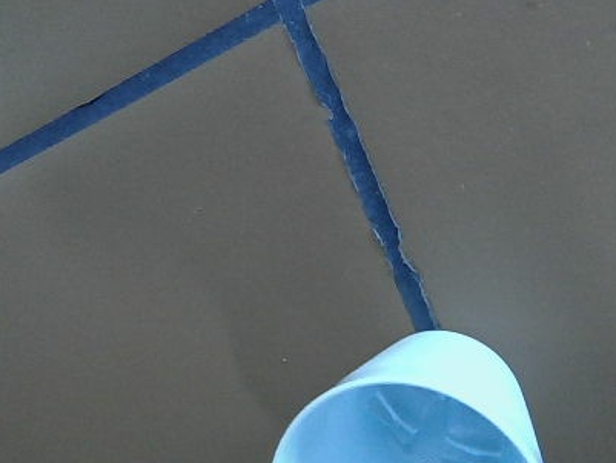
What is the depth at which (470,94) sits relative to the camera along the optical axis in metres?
0.25

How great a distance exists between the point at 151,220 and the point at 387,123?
0.353 ft

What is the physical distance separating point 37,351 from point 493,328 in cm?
20.1

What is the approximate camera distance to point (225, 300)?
292 millimetres

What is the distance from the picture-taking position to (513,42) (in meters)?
0.24

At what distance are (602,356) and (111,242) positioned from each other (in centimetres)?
19.8

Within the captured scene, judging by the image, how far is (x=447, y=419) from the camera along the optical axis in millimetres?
259

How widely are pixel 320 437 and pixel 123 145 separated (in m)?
0.15

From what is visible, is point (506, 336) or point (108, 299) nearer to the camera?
point (506, 336)

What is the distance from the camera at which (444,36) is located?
0.25m

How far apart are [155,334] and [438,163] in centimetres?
13.9

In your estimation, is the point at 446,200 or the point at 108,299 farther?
the point at 108,299

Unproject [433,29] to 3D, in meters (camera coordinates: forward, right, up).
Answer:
(0.252, 0.045, 0.072)

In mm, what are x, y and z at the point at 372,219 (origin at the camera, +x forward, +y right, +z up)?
(268, 24, 5)

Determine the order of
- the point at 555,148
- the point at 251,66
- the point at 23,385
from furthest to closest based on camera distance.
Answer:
the point at 23,385 > the point at 251,66 > the point at 555,148

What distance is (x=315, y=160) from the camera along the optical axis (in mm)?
272

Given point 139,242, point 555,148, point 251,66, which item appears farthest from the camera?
point 139,242

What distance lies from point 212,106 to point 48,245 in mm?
101

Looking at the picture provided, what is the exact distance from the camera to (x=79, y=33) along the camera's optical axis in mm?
295

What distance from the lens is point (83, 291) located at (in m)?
0.31

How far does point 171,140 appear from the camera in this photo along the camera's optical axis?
0.29m

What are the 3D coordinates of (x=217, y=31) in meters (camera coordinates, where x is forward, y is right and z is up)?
(0.277, -0.036, 0.079)

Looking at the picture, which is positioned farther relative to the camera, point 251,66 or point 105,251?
point 105,251
